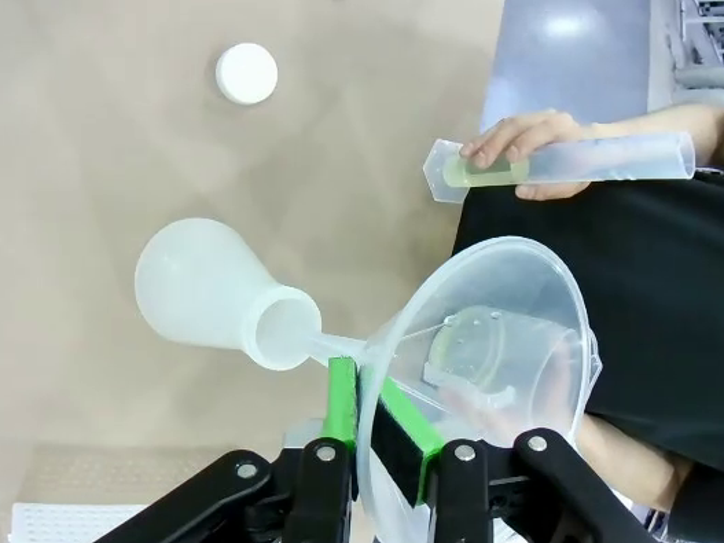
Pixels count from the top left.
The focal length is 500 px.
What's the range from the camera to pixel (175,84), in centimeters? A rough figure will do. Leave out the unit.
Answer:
37
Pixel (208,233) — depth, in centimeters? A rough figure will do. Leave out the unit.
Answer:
37
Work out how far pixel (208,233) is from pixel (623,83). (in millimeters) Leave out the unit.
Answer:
3173
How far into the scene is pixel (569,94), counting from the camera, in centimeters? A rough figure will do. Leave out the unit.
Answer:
233
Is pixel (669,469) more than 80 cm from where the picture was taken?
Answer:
Nope
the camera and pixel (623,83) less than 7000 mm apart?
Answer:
Yep
